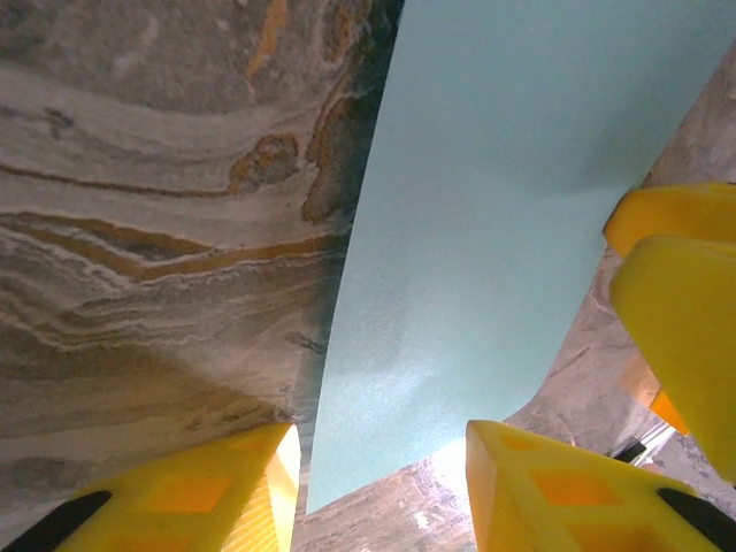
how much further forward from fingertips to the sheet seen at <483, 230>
Along where the gripper points, the separation between its tips and the sheet seen at <483, 230> is 1.9 centimeters.
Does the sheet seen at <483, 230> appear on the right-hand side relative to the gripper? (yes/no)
Yes.
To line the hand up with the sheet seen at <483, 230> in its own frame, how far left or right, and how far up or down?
The alignment correction needed for the sheet seen at <483, 230> in gripper coordinates is 2.1 centimeters right and 4.0 centimeters up.
